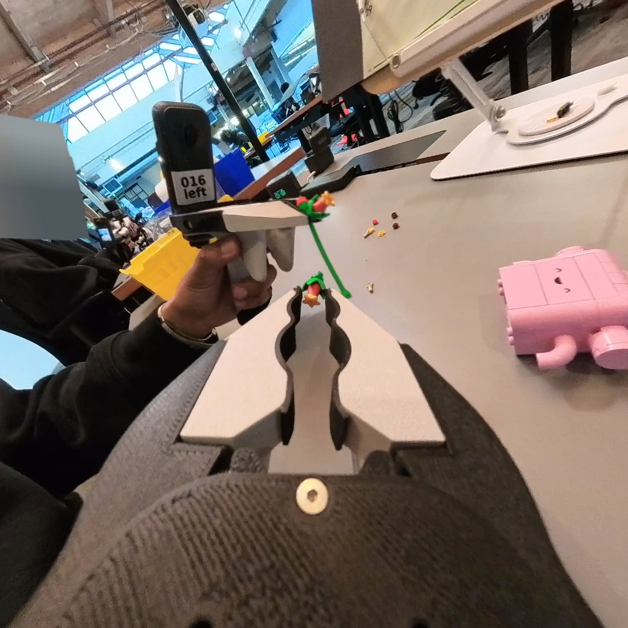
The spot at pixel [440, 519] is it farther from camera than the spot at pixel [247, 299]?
no
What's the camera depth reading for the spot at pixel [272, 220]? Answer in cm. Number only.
17.2
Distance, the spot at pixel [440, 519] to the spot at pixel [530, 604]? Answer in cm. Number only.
1.4
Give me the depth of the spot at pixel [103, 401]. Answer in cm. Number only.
30.0
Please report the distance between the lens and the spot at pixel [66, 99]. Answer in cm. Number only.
448.5
